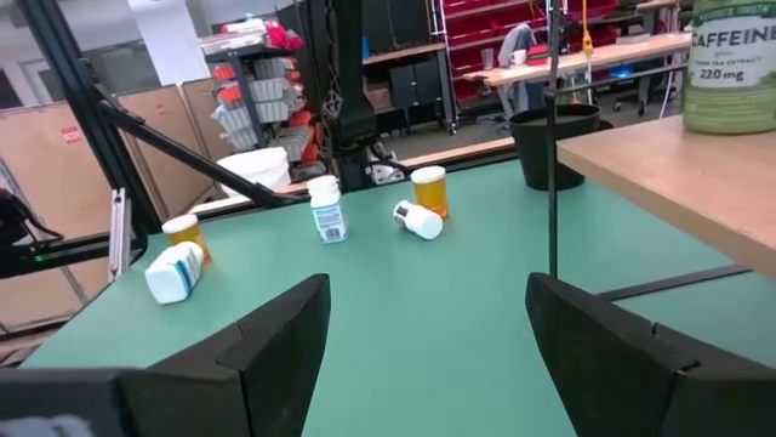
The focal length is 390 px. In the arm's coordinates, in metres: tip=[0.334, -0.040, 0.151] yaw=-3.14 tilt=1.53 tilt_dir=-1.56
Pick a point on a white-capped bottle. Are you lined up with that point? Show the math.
White-capped bottle: at (321, 186)
Where the gripper would land if lowered vertically: below the image
Error right in the image ~ -0.118 m
Error up in the image ~ 0.392 m
Image right, in the arm's axes = (cos(yaw), sin(yaw)) = (cos(-3.14), sin(-3.14)) = (-1.000, -0.002)
Image up, in the arm's axes = (-sin(yaw), cos(yaw)) = (0.002, -1.000)
Move = error right * image right + error up * image up = -0.118 * (-1.000, -0.002) + 0.392 * (0.002, -1.000) = (0.119, -0.392) m
Goal = tip + move = (0.334, -0.040) + (0.119, -0.392) = (0.453, -0.432) m
Distance to move = sqrt(0.119**2 + (-0.392)**2) = 0.410 m
Lined up (within 0.02 m)? 0.410 >= 0.02, so no
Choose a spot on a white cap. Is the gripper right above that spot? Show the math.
White cap: at (427, 175)
Where the gripper would land if lowered vertically: below the image
Error right in the image ~ 0.018 m
Error up in the image ~ 0.403 m
Image right, in the arm's axes = (cos(yaw), sin(yaw)) = (cos(-3.14), sin(-3.14)) = (-1.000, -0.002)
Image up, in the arm's axes = (-sin(yaw), cos(yaw)) = (0.002, -1.000)
Move = error right * image right + error up * image up = 0.018 * (-1.000, -0.002) + 0.403 * (0.002, -1.000) = (-0.017, -0.403) m
Goal = tip + move = (0.334, -0.040) + (-0.017, -0.403) = (0.317, -0.443) m
Distance to move = sqrt((-0.017)**2 + (-0.403)**2) = 0.403 m
Lined up (within 0.02 m)? 0.403 >= 0.02, so no
